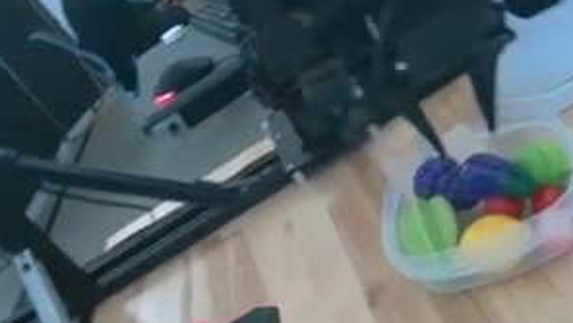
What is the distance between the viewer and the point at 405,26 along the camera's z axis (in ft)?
1.261

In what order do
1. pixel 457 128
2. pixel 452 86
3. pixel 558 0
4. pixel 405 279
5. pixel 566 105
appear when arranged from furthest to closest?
pixel 452 86 → pixel 457 128 → pixel 566 105 → pixel 405 279 → pixel 558 0

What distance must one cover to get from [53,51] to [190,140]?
4.245 meters

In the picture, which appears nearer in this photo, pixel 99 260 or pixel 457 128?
pixel 457 128

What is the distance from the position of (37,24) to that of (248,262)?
4797 millimetres

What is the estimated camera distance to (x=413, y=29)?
384 millimetres

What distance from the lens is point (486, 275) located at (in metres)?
0.434

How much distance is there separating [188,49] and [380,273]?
2.953ft

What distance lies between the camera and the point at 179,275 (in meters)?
0.762

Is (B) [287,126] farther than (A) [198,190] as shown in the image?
Yes

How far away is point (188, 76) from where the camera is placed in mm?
1168

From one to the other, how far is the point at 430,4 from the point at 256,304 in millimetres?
358

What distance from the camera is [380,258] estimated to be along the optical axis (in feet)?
1.859

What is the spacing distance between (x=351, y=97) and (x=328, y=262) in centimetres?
22.3

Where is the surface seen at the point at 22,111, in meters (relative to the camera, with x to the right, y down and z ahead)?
(-1.781, -0.329, 4.727)

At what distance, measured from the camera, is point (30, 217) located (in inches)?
30.52

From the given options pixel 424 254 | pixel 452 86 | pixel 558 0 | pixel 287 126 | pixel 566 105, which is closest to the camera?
pixel 558 0

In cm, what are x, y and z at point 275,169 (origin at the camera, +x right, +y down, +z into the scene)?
(-1.0, 1.1, 79.0)

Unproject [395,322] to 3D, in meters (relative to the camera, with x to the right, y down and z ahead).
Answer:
(0.087, 0.128, 0.486)

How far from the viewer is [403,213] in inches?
20.70

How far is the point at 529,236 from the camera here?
419 millimetres

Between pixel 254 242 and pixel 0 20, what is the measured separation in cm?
464.4

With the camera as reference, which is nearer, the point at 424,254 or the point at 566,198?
the point at 566,198
